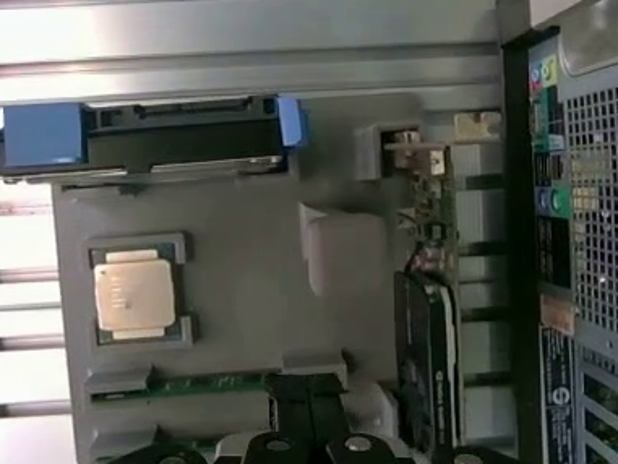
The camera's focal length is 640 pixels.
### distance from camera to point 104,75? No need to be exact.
14 in

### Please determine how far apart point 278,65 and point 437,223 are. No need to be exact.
5 in

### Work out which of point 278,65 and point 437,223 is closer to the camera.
Point 437,223

